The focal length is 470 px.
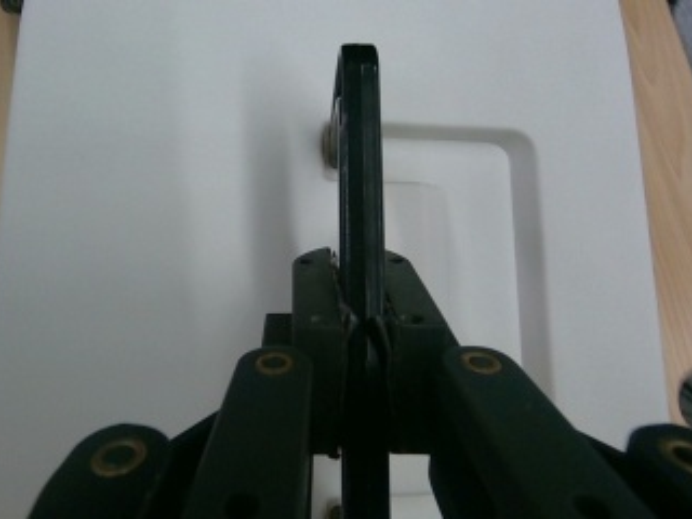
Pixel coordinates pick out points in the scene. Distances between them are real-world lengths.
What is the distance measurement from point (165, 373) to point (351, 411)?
0.078 metres

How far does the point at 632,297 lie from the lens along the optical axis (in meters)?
0.181

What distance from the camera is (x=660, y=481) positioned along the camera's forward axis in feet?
0.183

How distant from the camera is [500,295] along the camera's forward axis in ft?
0.592

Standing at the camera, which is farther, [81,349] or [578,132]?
[578,132]

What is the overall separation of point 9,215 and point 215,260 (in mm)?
63

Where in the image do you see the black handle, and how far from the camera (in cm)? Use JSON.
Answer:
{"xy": [360, 163], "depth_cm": 9.2}

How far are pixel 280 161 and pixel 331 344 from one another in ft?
0.331

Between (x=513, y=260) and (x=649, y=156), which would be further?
(x=649, y=156)

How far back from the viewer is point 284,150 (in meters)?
0.165

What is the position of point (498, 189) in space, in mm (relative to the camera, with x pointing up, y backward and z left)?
(27, -186, -58)

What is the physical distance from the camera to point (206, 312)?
0.481 feet

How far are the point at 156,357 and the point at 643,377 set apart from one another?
16.8cm

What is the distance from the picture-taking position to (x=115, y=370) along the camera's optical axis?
0.133 meters

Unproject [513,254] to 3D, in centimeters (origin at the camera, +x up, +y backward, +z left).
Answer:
(0.2, -18.3, -6.3)

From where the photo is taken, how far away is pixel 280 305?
154 mm

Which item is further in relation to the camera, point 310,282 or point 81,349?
point 81,349

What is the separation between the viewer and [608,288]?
0.180m
